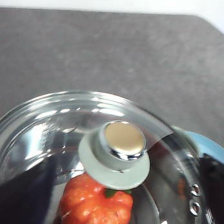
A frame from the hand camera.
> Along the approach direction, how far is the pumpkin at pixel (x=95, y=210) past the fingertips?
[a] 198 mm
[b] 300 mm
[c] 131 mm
c
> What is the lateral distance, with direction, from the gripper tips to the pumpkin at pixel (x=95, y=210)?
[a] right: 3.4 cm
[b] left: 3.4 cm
b
